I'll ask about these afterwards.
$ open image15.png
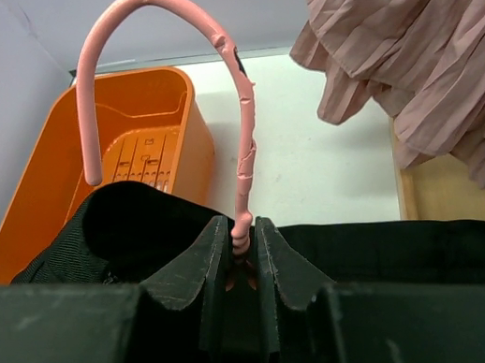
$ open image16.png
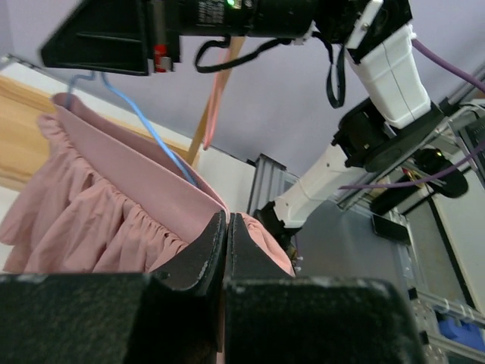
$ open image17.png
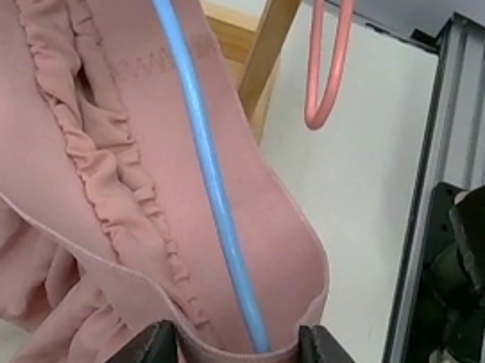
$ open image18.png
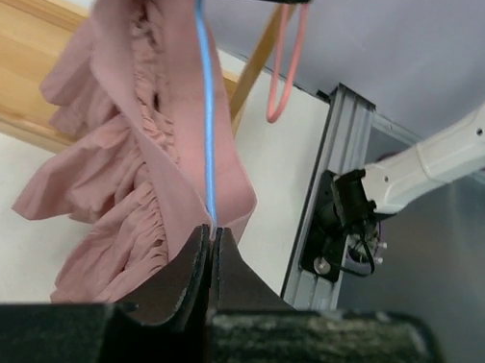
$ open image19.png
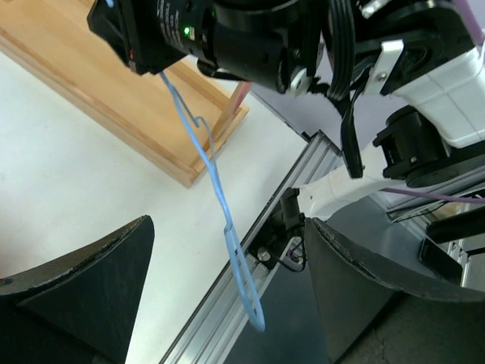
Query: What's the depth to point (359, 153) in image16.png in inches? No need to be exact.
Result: Relative to the camera, point (359, 153) in image16.png sits at a depth of 17 inches.
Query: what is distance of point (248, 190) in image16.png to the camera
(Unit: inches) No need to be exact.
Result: The estimated depth of point (248, 190) in image16.png from the camera is 33 inches.
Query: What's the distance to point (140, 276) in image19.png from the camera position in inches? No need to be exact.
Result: By my estimate, point (140, 276) in image19.png is 5 inches from the camera.
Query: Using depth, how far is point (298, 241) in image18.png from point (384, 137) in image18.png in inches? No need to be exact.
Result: The actual distance between point (298, 241) in image18.png and point (384, 137) in image18.png is close to 13 inches.
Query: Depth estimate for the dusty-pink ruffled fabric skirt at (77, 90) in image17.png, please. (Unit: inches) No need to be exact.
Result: The distance from the camera to the dusty-pink ruffled fabric skirt at (77, 90) in image17.png is 10 inches.
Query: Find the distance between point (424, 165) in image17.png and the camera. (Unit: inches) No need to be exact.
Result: Point (424, 165) in image17.png has a depth from the camera of 27 inches.
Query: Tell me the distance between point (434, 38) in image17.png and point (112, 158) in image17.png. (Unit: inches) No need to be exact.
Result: Point (112, 158) in image17.png lies at a distance from point (434, 38) in image17.png of about 26 inches.
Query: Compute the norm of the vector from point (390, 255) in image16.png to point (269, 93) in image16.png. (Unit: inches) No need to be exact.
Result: Taking depth into account, point (390, 255) in image16.png and point (269, 93) in image16.png are 24 inches apart.
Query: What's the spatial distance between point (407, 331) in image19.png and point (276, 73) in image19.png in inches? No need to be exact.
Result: A string stretched from point (407, 331) in image19.png to point (276, 73) in image19.png would measure 6 inches.
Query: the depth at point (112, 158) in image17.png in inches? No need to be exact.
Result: Point (112, 158) in image17.png has a depth from the camera of 9 inches.
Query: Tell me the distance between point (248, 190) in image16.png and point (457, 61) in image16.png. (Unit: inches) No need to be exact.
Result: The actual distance between point (248, 190) in image16.png and point (457, 61) in image16.png is close to 22 inches.
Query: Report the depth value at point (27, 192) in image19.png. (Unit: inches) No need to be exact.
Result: Looking through the camera, point (27, 192) in image19.png is about 21 inches away.
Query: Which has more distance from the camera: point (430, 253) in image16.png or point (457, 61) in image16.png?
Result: Of point (457, 61) in image16.png and point (430, 253) in image16.png, the camera is farther from point (430, 253) in image16.png.
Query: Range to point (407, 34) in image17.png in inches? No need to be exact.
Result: Point (407, 34) in image17.png is at a depth of 33 inches.
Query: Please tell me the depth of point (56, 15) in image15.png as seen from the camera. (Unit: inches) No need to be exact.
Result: By my estimate, point (56, 15) in image15.png is 32 inches from the camera.
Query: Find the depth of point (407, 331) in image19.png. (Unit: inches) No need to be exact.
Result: The camera depth at point (407, 331) in image19.png is 2 inches.
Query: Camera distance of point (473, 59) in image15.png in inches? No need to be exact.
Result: The distance between the lens and point (473, 59) in image15.png is 11 inches.
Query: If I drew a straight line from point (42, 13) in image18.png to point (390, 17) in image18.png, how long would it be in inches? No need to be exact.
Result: Between point (42, 13) in image18.png and point (390, 17) in image18.png, the distance is 23 inches.
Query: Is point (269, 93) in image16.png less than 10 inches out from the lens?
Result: No
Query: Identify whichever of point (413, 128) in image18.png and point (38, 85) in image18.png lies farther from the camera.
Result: When point (413, 128) in image18.png and point (38, 85) in image18.png are compared by camera distance, the farther is point (413, 128) in image18.png.
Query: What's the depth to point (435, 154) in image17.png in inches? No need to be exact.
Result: Point (435, 154) in image17.png is at a depth of 28 inches.
